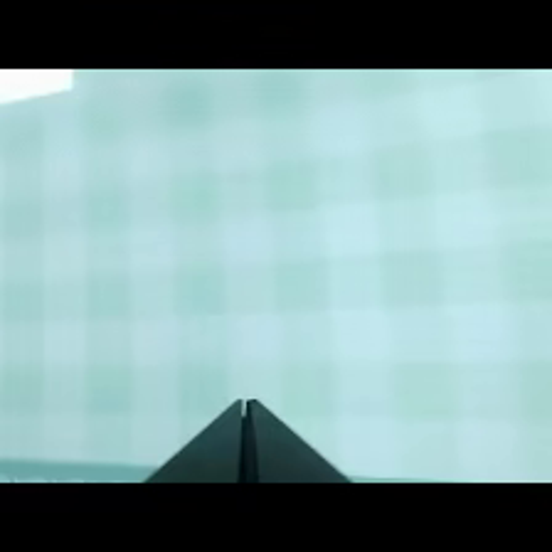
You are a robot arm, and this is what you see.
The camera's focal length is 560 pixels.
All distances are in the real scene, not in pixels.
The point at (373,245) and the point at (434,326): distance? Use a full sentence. The estimated distance from the point at (434,326) to the point at (373,245) is 7.2 cm.
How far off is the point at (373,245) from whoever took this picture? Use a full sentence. The point at (373,245) is at a depth of 40.9 cm.
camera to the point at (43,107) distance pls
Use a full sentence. The image puts the point at (43,107) at a depth of 50.7 cm.
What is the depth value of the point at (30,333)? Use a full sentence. Looking through the camera, the point at (30,333) is about 47.8 cm away.
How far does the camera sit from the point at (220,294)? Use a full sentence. From where the picture was taken, the point at (220,294) is about 43.7 cm away.
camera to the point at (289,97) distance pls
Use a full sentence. From the lens, the point at (289,97) is about 44.2 cm away.
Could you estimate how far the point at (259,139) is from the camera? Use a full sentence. The image puts the point at (259,139) at a depth of 44.4 cm.
